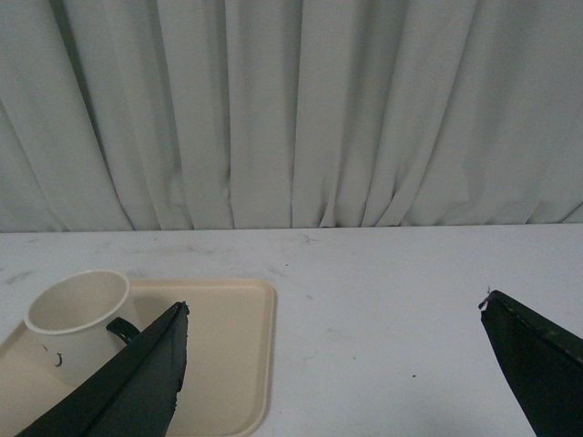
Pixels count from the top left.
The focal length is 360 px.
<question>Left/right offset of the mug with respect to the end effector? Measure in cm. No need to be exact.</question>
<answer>18 to the left</answer>
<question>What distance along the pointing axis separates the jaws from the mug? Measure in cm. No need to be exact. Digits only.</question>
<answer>16</answer>
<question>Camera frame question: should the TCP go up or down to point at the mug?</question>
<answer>down</answer>
